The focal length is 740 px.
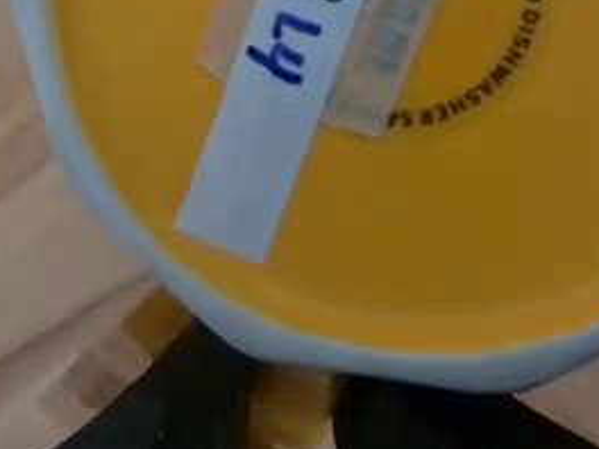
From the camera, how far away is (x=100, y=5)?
62 mm

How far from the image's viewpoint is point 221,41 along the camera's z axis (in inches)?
2.41

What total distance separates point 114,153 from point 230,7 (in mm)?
17

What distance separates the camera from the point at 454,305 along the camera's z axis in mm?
66

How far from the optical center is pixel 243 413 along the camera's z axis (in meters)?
0.080

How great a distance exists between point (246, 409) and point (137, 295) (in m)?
0.202

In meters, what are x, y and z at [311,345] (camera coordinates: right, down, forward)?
(0.001, 0.011, 0.069)

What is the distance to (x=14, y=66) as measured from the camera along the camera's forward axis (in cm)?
26.1

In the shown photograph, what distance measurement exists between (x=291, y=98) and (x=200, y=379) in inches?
1.26

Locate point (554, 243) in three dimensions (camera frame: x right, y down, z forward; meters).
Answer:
(0.020, 0.002, 0.061)

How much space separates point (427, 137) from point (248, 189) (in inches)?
0.64

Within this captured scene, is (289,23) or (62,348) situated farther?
(62,348)

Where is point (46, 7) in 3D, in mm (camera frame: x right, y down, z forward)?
(-22, -19, 62)

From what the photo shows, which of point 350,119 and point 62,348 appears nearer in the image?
point 350,119

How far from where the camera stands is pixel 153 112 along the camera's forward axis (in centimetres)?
6.5

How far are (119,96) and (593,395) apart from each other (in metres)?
0.239

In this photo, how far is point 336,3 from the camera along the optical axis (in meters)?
0.058

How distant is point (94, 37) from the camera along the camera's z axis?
0.207 feet

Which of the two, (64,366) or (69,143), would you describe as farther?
(64,366)

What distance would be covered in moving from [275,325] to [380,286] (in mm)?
10

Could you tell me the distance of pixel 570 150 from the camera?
0.058 meters
